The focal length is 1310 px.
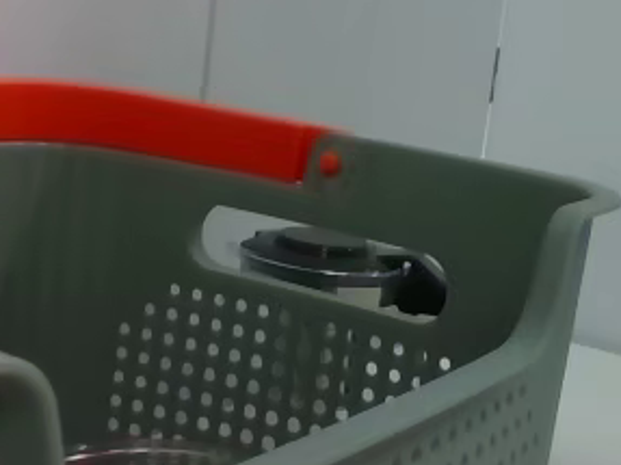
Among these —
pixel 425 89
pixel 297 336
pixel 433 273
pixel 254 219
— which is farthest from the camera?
pixel 425 89

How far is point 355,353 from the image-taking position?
491 millimetres

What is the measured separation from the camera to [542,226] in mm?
439

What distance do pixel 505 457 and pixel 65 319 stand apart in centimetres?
22.6

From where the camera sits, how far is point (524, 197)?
0.444m

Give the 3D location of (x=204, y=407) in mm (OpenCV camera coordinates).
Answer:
(-41, 69, 525)

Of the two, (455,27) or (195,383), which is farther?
(455,27)

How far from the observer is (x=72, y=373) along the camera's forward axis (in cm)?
54.2

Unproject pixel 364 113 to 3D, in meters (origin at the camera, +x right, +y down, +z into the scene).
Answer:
(0.034, -0.075, 0.827)

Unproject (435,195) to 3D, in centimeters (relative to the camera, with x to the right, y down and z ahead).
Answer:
(4.5, -1.3, 46.7)

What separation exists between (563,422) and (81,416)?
13.47 inches

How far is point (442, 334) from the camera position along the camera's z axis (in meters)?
0.470

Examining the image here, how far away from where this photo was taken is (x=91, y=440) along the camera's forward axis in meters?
0.545

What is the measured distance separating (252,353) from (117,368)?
0.200 ft

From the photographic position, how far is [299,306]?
0.505 m

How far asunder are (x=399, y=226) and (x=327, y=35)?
319 millimetres

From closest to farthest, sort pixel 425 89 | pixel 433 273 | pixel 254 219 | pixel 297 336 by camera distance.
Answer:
pixel 297 336 < pixel 433 273 < pixel 254 219 < pixel 425 89

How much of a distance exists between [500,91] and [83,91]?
1.725ft

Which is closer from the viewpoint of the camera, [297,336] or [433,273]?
[297,336]

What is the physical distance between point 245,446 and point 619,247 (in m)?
0.512

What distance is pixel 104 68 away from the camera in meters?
0.616

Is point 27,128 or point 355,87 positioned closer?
point 27,128

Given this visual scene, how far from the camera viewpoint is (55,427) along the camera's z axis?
0.197 m
